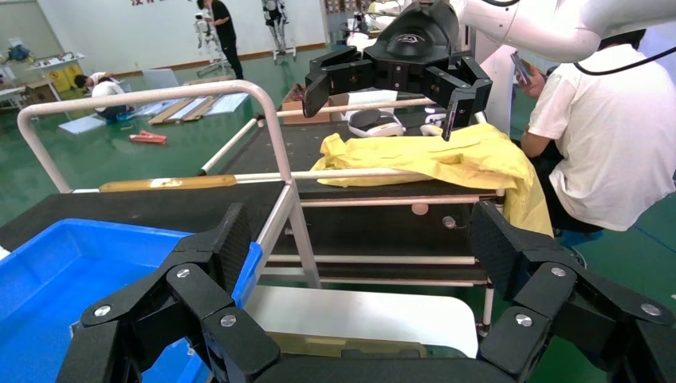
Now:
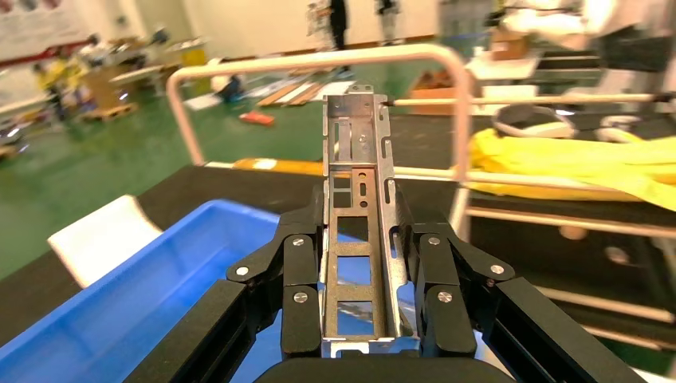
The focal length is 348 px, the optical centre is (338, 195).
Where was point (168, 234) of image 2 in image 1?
[17, 253]
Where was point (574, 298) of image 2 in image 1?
[417, 260]
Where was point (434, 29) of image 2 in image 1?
[324, 38]
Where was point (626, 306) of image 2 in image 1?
[450, 259]
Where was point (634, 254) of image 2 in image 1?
[460, 219]
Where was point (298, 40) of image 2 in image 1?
[189, 52]
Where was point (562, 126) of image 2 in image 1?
[393, 126]
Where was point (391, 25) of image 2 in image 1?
[281, 35]
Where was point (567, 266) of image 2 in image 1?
[415, 236]
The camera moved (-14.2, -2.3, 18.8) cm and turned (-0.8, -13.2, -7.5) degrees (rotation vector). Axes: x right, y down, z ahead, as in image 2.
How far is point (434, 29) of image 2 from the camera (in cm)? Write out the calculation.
Match in image 1: (324, 38)
Lens distortion: small
With the camera's turn undone = (324, 38) rotated by (0.8, 13.2, 7.5) degrees = (427, 33)
Parallax in x = 427 - 434 = -7 px, too small to triangulate
Estimated depth ~ 656.1 cm
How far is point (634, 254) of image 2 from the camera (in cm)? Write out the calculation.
Match in image 1: (460, 219)
Lens distortion: small
With the camera's turn undone = (460, 219) rotated by (0.8, 13.2, 7.5) degrees = (555, 240)
Parallax in x = 555 - 634 = -79 px
Pixels from centre = 555 - 338 = 217 px
Depth = (focal length * move right - pixels from centre * move ahead) / parallax = (348 * (-14.2) - 217 * 18.8) / (-79) = (-4941.6 - 4079.6) / (-79) = -9021.2 / (-79) = 114.2 cm
